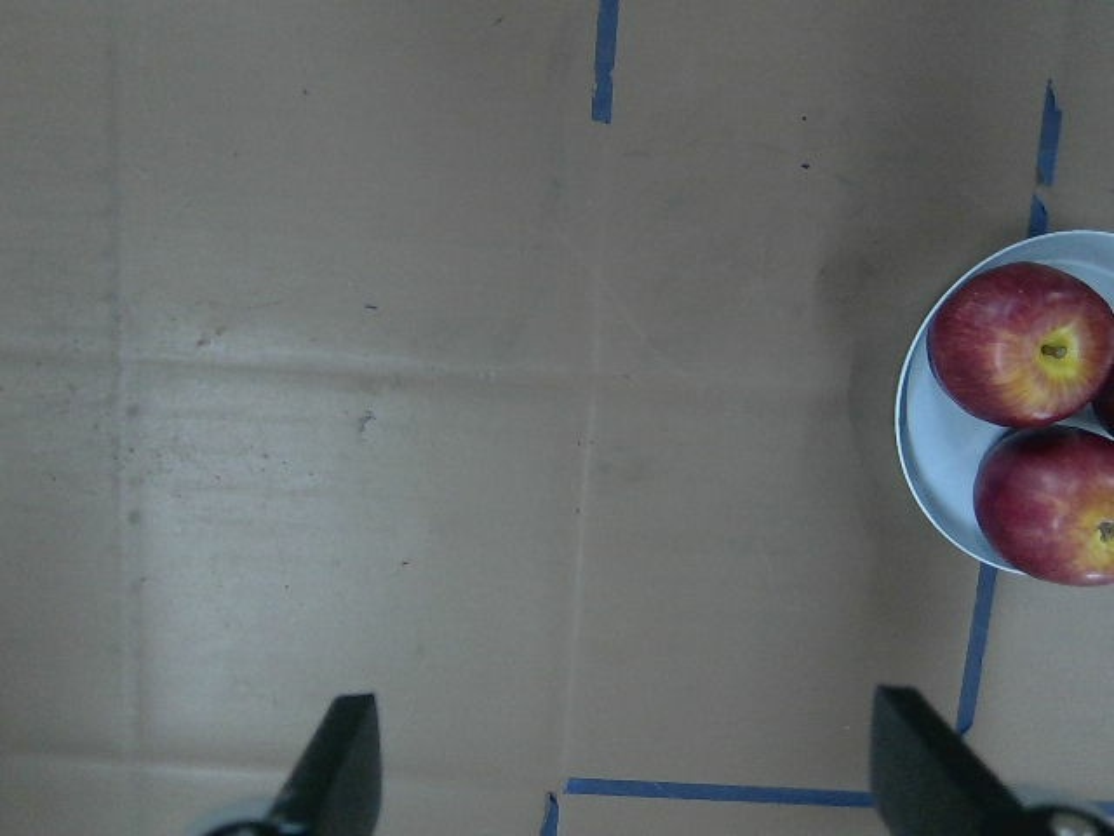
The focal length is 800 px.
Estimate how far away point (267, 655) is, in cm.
45.4
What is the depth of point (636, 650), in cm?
45.9
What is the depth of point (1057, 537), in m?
0.389
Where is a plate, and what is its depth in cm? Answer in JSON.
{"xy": [946, 443], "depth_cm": 44.2}
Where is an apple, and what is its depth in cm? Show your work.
Pixel: (1022, 338)
Opposite edges: (1020, 262), (1020, 425)
Apparent size = 425 - 262 = 163 px
Actual size ≈ 7.8 cm
Distance = focal length × actual size / apparent size = 800 × 7.8 / 163 = 38.3 cm
